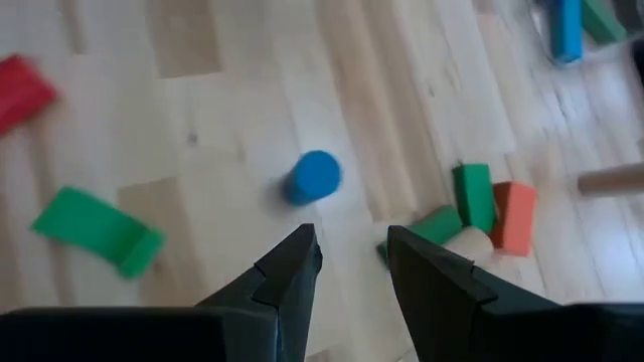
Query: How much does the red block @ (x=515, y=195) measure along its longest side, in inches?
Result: It measures roughly 2.4 in.
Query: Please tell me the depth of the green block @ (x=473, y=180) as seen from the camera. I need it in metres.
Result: About 0.288 m.
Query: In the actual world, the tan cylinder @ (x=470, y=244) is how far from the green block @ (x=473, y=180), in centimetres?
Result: It's about 5.9 cm.
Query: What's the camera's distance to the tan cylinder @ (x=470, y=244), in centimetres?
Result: The depth is 26.3 cm.
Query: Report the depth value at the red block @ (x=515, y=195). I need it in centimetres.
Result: Approximately 28.1 cm.
